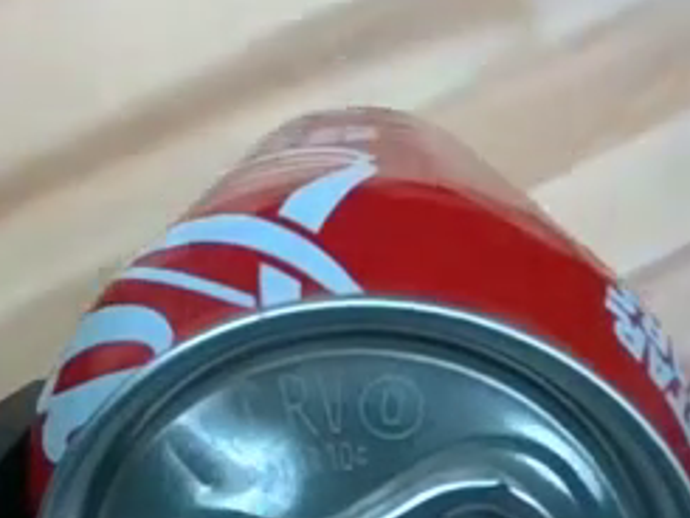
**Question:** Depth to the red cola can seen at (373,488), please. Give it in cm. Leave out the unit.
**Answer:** 7.5

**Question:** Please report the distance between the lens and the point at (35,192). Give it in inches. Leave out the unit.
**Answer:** 11.7

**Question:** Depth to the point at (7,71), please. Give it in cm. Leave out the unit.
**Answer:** 29.2

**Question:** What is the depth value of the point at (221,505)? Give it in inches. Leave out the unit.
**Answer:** 2.9

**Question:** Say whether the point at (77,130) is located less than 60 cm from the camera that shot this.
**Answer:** Yep

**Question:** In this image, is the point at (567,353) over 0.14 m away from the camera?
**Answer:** Nope

